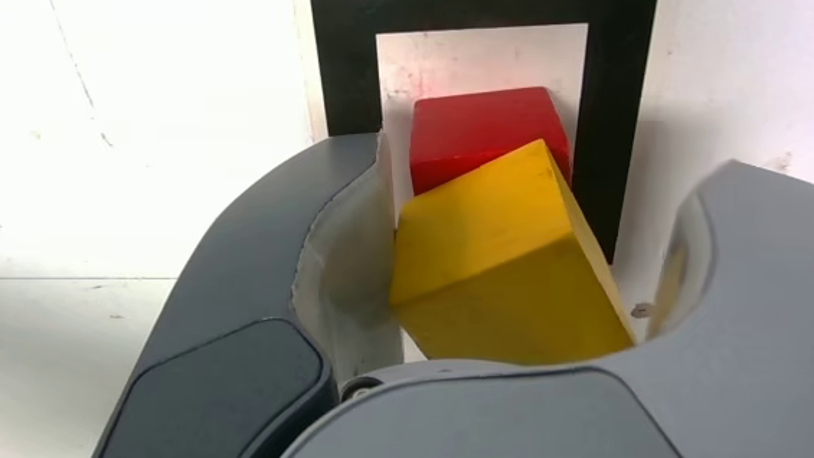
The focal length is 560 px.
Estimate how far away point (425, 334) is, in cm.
12.3
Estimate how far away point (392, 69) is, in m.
0.17
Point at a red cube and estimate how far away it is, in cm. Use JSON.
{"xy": [463, 131], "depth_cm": 15.2}
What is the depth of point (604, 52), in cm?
16.4
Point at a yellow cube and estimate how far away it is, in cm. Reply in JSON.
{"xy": [504, 280], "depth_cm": 11.3}
